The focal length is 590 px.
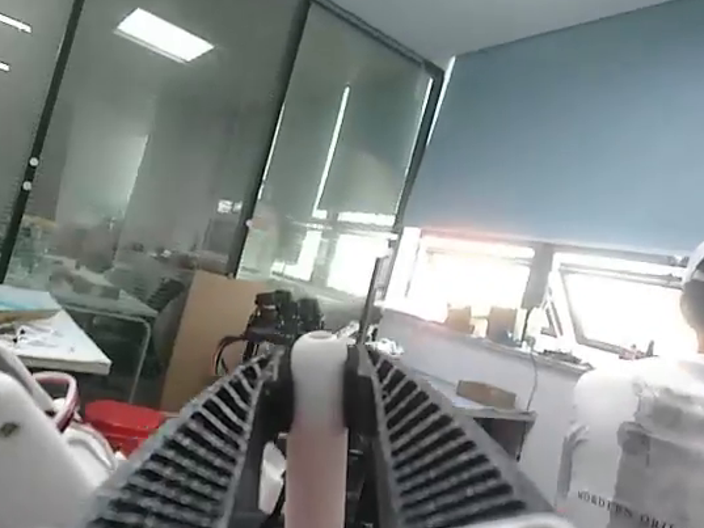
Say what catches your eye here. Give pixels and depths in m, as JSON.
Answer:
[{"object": "whitish pen", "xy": [317, 443], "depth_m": 0.130}]

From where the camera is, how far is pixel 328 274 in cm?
314.9

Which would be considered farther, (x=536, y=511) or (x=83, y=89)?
(x=83, y=89)

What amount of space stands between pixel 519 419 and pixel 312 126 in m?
1.749

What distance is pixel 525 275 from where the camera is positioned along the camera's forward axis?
2.662 metres

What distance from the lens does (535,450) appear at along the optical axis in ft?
7.949

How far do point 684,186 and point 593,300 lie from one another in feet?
1.796

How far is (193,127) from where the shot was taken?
273.8 centimetres

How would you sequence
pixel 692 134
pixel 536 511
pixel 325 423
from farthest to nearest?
pixel 692 134, pixel 325 423, pixel 536 511

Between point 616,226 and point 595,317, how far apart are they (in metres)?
0.378

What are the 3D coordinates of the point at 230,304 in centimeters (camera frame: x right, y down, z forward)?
(-56.2, 18.7, 275.4)

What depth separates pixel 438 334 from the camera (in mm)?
2929

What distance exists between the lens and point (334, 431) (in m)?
0.129

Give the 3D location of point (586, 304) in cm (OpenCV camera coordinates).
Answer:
(95.7, 16.6, 242.2)

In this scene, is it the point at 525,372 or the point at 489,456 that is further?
the point at 525,372

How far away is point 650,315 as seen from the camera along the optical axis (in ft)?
7.312

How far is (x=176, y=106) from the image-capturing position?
106.05 inches

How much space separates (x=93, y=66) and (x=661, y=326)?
8.115 ft
